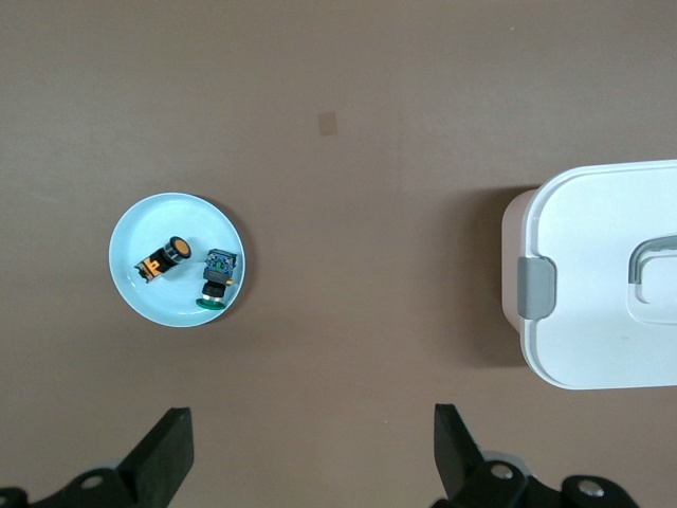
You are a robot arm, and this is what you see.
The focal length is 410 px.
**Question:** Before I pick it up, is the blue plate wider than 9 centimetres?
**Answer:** yes

